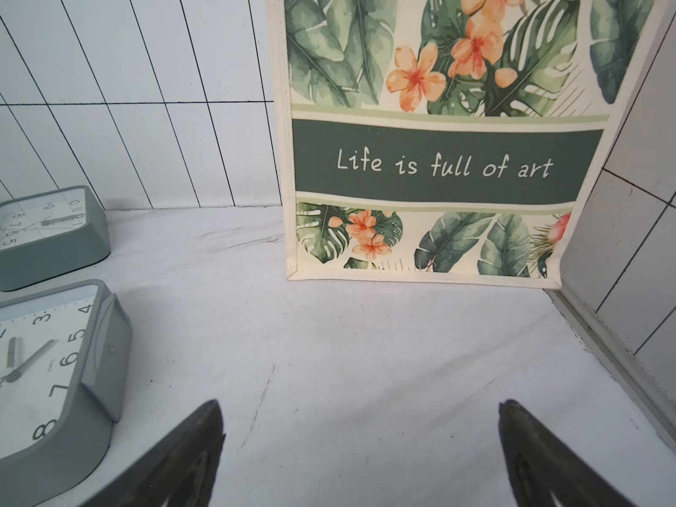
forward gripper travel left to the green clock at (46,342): 0.10 m
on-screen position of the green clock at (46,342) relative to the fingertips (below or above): above
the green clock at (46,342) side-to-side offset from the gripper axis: 0.24 m to the left
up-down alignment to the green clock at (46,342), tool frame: 0.06 m down
